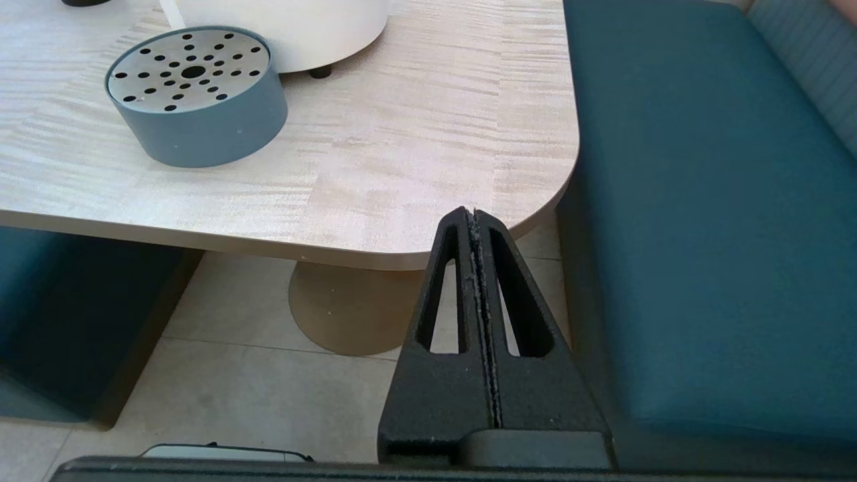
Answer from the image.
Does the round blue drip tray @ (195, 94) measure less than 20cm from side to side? yes
